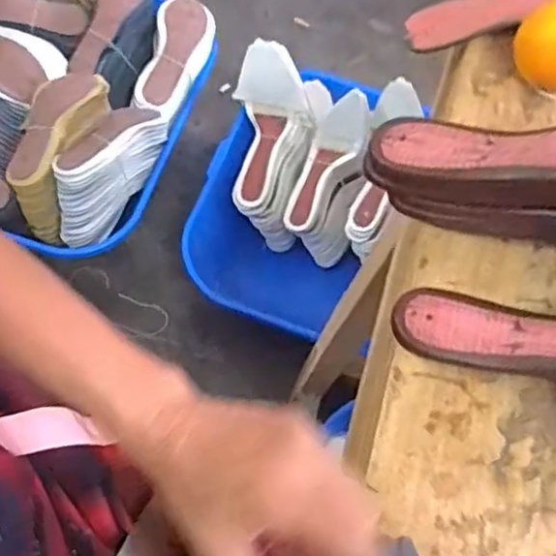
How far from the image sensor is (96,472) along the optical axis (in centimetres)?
42.9

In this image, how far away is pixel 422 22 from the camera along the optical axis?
596 millimetres

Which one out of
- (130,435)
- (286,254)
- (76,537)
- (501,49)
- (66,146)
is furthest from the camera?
(286,254)

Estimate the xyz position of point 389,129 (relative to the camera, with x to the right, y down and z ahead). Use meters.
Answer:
(0.078, -0.105, 0.473)

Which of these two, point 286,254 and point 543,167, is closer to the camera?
point 543,167

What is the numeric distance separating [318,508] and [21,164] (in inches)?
35.47

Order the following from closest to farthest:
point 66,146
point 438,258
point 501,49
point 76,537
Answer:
point 76,537
point 438,258
point 501,49
point 66,146

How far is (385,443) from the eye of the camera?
1.360ft

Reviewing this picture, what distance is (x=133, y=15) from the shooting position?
1135mm

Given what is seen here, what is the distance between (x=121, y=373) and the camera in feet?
1.085

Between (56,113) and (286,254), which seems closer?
(56,113)

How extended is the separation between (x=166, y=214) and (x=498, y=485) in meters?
0.971

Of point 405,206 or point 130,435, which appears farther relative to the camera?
point 405,206

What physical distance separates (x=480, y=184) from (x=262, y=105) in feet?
2.601

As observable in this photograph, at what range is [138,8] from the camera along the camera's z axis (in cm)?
113.6

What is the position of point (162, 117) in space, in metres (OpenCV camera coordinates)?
(-0.213, -0.287, 1.151)

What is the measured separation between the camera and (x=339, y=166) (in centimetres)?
116.2

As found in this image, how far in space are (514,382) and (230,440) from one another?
22.3 centimetres

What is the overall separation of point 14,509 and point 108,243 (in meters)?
0.757

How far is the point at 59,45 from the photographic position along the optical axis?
3.826ft

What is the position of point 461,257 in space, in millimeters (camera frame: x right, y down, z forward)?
(131, -14, 484)

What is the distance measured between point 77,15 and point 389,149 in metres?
0.946

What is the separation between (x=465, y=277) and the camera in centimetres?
47.8
